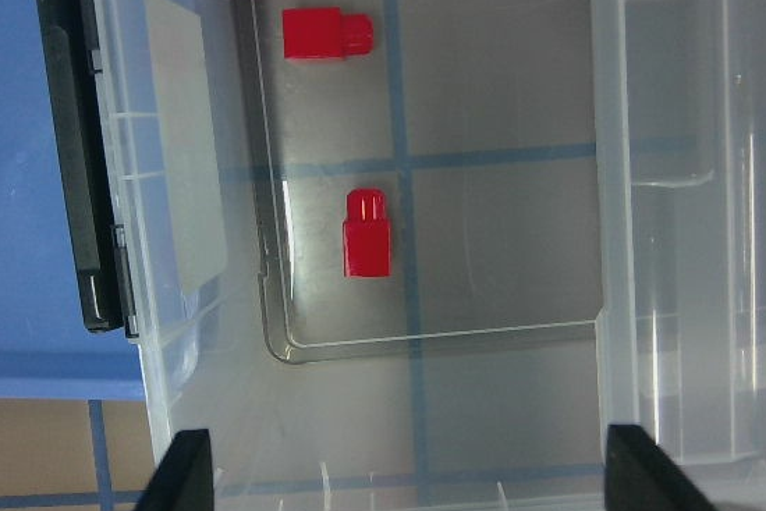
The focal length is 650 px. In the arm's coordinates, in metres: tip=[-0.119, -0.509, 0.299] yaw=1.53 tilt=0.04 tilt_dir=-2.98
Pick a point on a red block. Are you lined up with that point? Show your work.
Red block: pixel (368, 227)
Spot straight below the gripper: (380, 266)
Error right in the image ≈ -0.008 m
Error up in the image ≈ 0.026 m
Image right, in the arm's axes = (cos(yaw), sin(yaw)) = (cos(1.53), sin(1.53)) = (0.041, 0.999)
Image up, in the arm's axes = (-sin(yaw), cos(yaw)) = (-0.999, 0.041)
Move = error right * image right + error up * image up = -0.008 * (0.041, 0.999) + 0.026 * (-0.999, 0.041) = (-0.026, -0.007) m
New position = tip + move = (-0.119, -0.509) + (-0.026, -0.007) = (-0.145, -0.516) m
Distance to move = sqrt((-0.026)^2 + (-0.007)^2) = 0.027 m
Lined up (within 0.02 m)? 0.027 >= 0.02, so no
